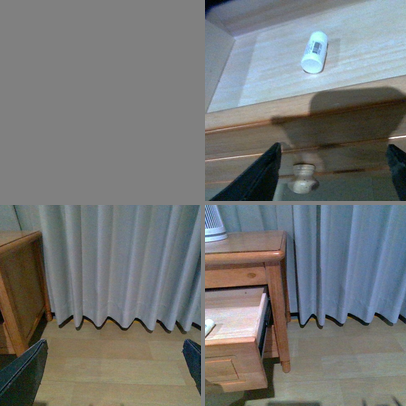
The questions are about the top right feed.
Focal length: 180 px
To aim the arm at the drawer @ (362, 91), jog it 0.01 metres to the right and 0.04 metres up.
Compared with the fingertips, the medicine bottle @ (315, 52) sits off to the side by 0.01 metres to the left.
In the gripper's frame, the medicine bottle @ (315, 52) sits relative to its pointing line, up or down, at 0.02 metres up.
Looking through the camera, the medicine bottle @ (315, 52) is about 0.23 metres away.
